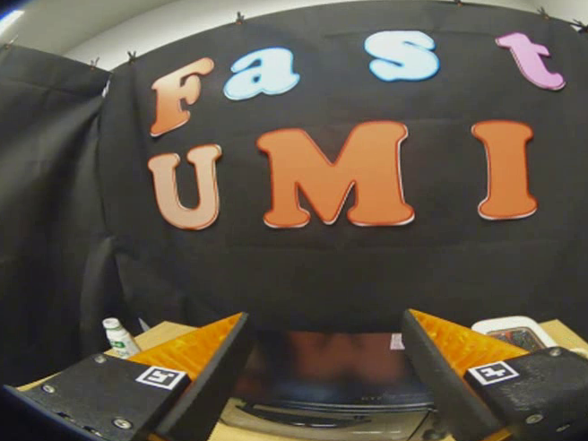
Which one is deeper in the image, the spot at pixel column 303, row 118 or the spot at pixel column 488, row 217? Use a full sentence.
Of the spot at pixel column 488, row 217 and the spot at pixel column 303, row 118, the one sitting further away is the spot at pixel column 303, row 118.
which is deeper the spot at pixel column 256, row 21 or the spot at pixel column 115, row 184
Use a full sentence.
Between the spot at pixel column 256, row 21 and the spot at pixel column 115, row 184, the more distant from the lens is the spot at pixel column 115, row 184.
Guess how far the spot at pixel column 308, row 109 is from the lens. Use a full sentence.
The camera's distance to the spot at pixel column 308, row 109 comes out to 0.739 metres.
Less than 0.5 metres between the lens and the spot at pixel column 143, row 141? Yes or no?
no
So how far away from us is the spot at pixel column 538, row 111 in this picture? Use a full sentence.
In camera coordinates, the spot at pixel column 538, row 111 has a depth of 0.531 metres.
